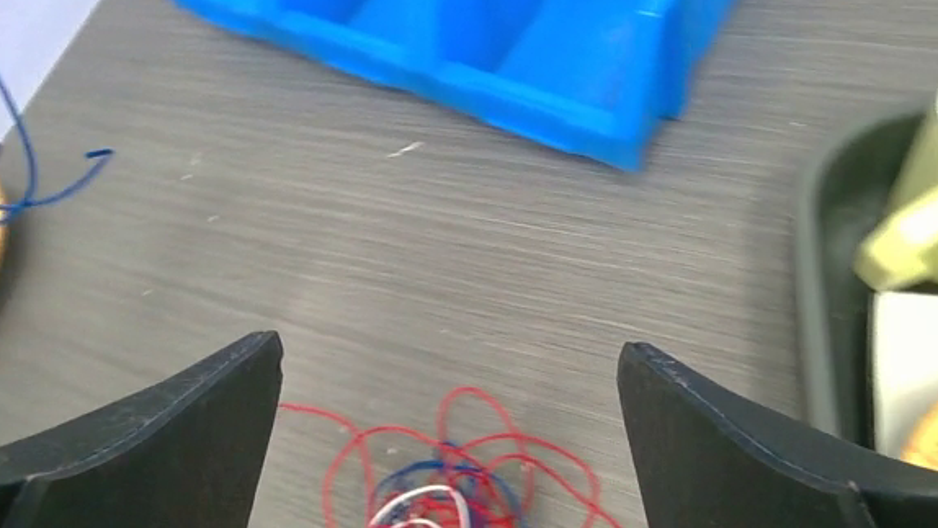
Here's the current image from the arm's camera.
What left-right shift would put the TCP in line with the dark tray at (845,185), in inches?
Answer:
Around 7.9 in right.
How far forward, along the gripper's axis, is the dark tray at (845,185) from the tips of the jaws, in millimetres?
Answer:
I'd say 165 mm.
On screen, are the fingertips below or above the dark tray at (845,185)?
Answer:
The fingertips appear below the dark tray at (845,185) in the image.
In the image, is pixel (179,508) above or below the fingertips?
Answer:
In the image, pixel (179,508) is below the fingertips.
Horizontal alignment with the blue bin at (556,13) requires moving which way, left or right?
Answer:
Should be right.
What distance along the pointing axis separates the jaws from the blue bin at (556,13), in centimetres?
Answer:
The blue bin at (556,13): 37.4 cm.
